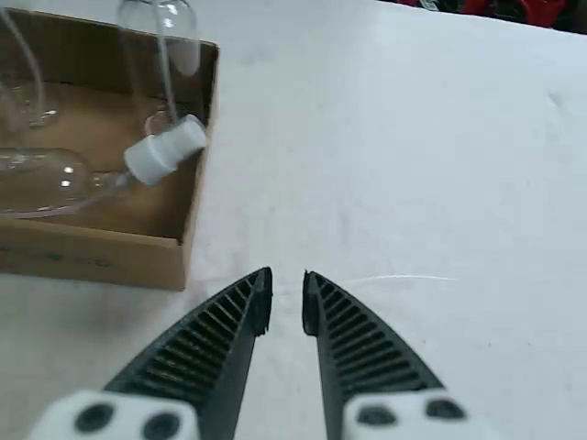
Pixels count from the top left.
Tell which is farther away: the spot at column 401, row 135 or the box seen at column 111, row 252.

The spot at column 401, row 135 is further.

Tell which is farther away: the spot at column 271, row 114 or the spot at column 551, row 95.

The spot at column 551, row 95 is further.

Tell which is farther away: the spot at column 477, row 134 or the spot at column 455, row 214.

The spot at column 477, row 134 is further.

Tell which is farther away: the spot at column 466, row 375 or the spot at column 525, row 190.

The spot at column 525, row 190 is further.

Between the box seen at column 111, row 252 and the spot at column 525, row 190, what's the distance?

Estimated: 32.7 cm.

